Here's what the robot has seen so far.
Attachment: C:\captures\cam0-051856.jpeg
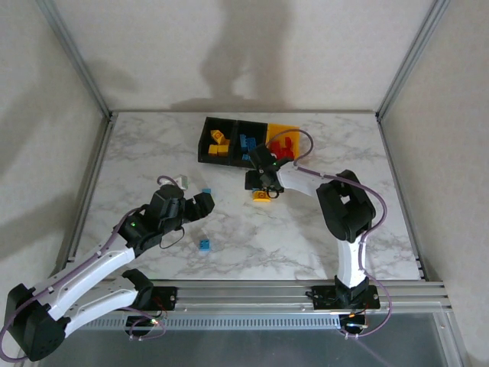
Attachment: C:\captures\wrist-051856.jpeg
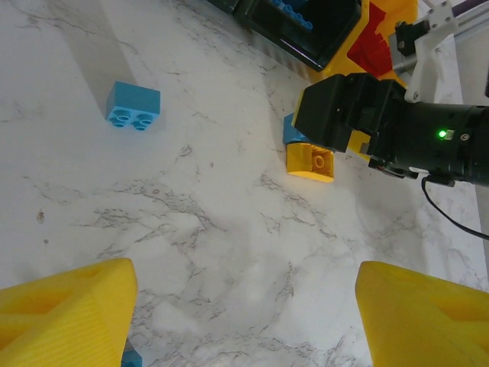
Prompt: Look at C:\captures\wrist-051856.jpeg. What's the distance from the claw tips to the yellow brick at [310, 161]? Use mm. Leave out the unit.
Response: 233

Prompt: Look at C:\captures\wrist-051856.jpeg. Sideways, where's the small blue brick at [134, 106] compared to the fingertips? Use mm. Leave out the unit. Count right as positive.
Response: -79

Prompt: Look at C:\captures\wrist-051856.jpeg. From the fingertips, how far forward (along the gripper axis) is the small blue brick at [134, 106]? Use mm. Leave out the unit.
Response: 136

